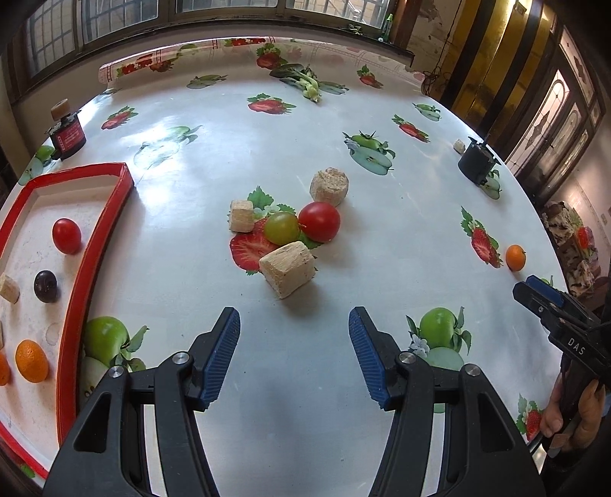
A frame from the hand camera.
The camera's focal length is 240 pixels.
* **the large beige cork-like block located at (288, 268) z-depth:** 0.147 m.
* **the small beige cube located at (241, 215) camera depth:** 0.171 m.
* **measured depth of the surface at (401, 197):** 0.243 m.
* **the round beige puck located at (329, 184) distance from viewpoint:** 0.194 m.
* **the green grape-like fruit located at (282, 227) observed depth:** 0.171 m.
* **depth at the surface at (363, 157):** 0.272 m.
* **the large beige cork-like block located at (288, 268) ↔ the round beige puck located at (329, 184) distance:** 0.089 m.
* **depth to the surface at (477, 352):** 0.156 m.
